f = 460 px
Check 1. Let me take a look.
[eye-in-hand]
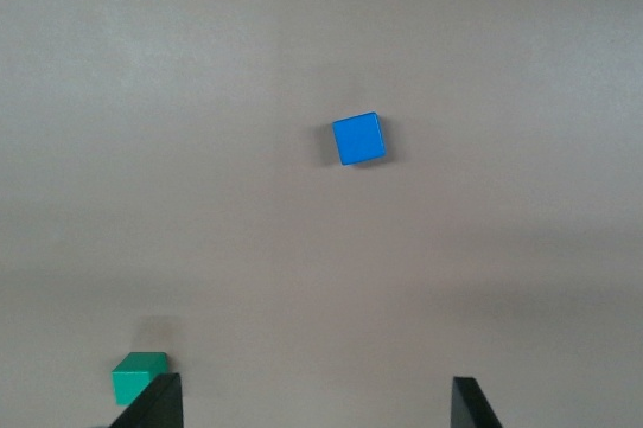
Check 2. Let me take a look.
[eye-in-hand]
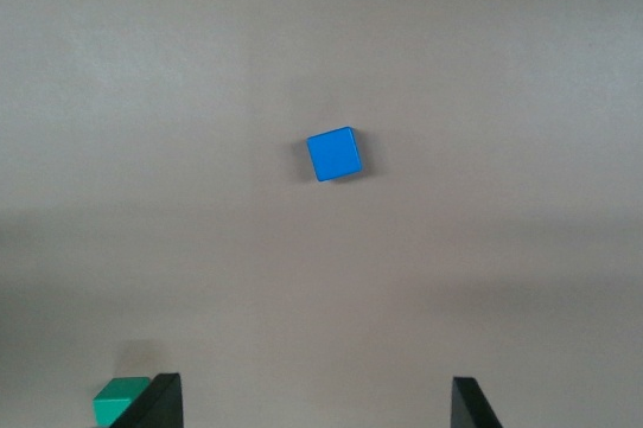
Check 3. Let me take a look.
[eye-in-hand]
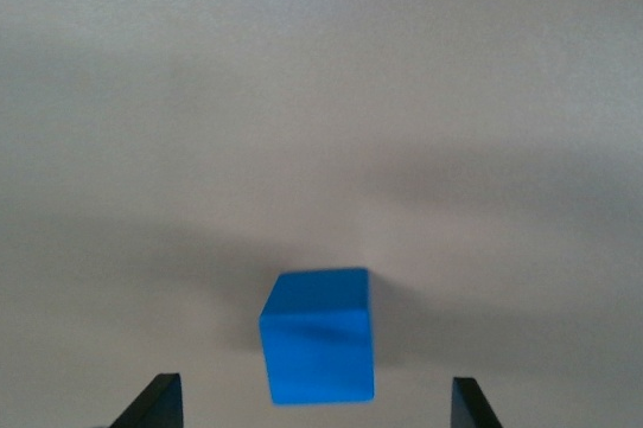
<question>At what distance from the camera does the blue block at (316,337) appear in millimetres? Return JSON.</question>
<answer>{"estimate_mm": 208}</answer>
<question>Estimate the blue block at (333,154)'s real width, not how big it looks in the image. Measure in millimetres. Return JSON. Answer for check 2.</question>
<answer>{"estimate_mm": 55}</answer>
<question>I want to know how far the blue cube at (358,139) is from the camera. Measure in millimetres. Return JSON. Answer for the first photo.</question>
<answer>{"estimate_mm": 506}</answer>
